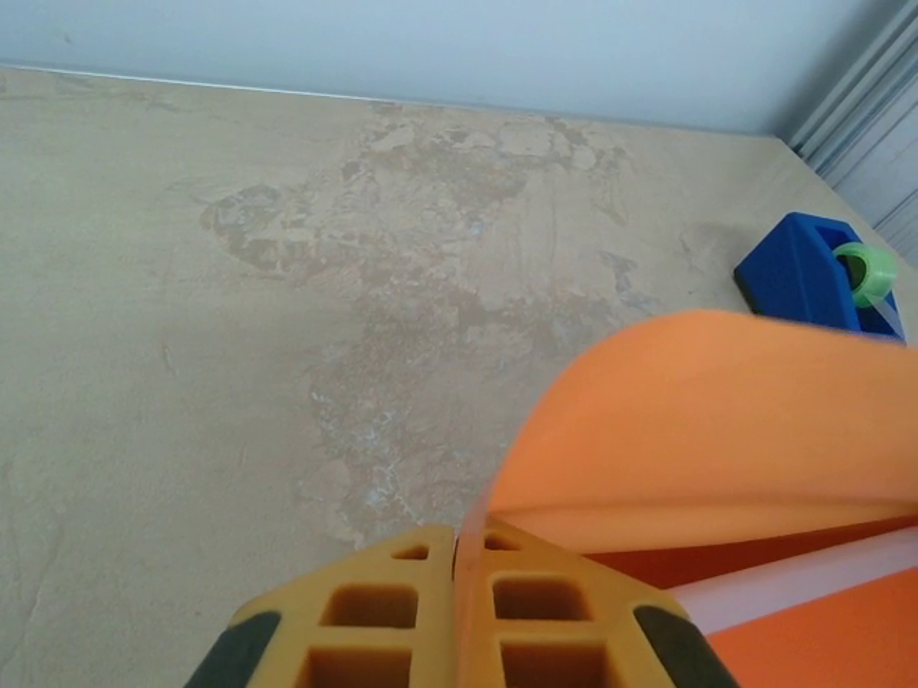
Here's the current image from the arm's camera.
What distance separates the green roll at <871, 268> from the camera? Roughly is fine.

Maybe 15 inches.

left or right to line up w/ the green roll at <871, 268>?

Right, that's it.

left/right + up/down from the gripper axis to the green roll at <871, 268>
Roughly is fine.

Go 11 inches right and 2 inches down.

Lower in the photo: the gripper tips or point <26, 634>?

Point <26, 634> is lower in the photo.

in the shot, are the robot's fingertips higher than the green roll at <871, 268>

No.

